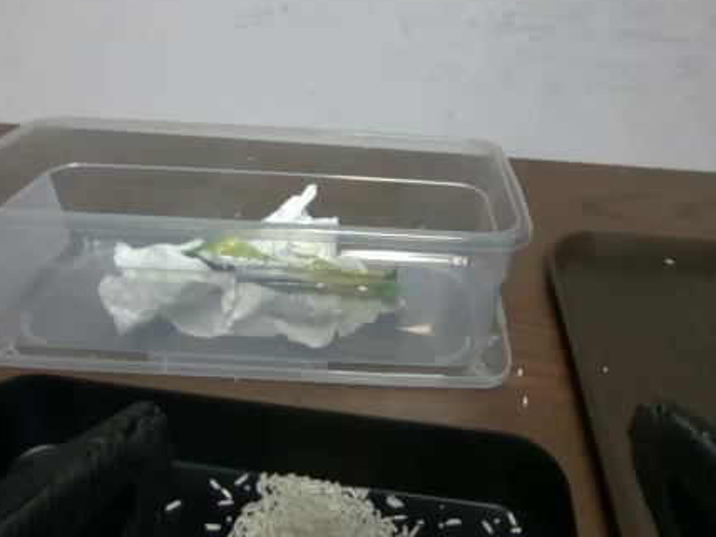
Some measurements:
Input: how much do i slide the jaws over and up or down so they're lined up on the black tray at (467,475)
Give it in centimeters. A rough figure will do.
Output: 3 centimetres to the right / 14 centimetres down
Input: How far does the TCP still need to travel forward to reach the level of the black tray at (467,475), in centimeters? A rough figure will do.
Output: 11 centimetres
